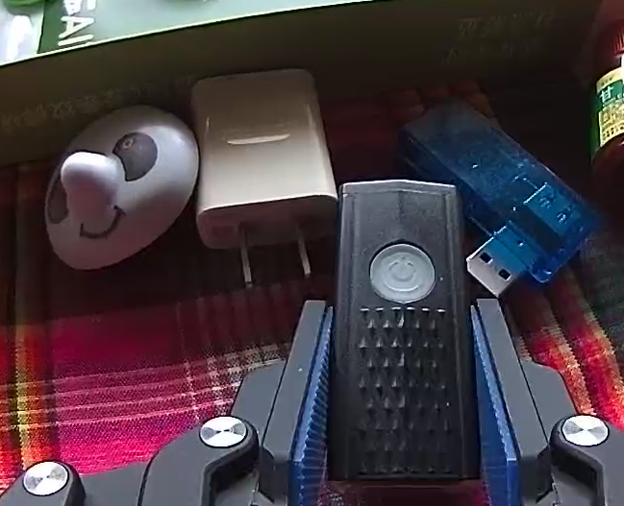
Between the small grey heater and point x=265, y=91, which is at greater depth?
I'd need a view that shows the small grey heater, and this one doesn't.
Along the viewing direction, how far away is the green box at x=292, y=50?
The distance from the camera to the green box at x=292, y=50 comes out to 14.6 cm.
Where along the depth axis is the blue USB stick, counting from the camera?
The blue USB stick is at a depth of 14.0 cm.
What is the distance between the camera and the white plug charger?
The distance between the lens and the white plug charger is 13.5 cm.
